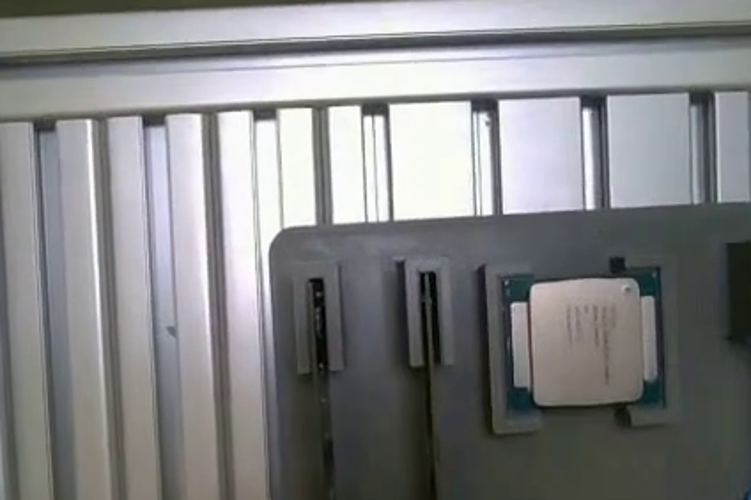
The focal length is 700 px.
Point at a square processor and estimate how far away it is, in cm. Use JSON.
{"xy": [587, 320], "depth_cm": 23.1}
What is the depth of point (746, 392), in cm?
24.5
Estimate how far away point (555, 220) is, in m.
0.245
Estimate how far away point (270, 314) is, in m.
0.257
